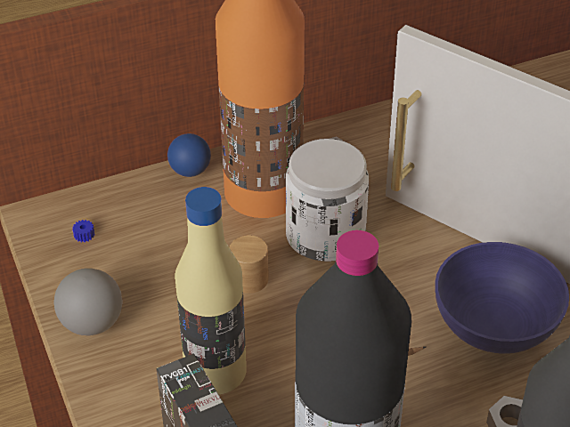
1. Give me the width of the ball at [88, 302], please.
6 cm
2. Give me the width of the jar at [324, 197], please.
8 cm
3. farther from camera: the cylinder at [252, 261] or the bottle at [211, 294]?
the cylinder
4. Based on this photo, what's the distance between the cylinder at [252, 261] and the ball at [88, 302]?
17 cm
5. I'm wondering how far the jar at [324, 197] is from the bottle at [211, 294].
20 cm
